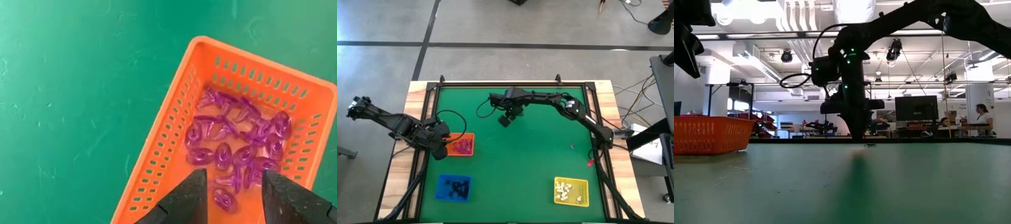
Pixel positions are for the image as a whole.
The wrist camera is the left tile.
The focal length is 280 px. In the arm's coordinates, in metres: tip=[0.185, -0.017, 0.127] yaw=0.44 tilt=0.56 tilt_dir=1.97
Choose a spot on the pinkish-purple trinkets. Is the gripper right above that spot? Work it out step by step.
Pinkish-purple trinkets: pixel (243, 154)
Spot straight below the gripper: (218, 187)
Offset right in the image: about 0.022 m
Offset up in the image: about 0.027 m
Image right, in the arm's axes = (cos(yaw), sin(yaw)) = (cos(0.44), sin(0.44)) = (0.905, 0.426)
Image up, in the arm's axes = (-sin(yaw), cos(yaw)) = (-0.426, 0.905)
Move = offset right * image right + offset up * image up = 0.022 * (0.905, 0.426) + 0.027 * (-0.426, 0.905) = (0.008, 0.034) m
New position = tip + move = (0.185, -0.017) + (0.008, 0.034) = (0.193, 0.017) m
Length of the move = sqrt(0.008^2 + 0.034^2) = 0.035 m
Lined up (within 0.02 m)? 0.035 >= 0.02, so no
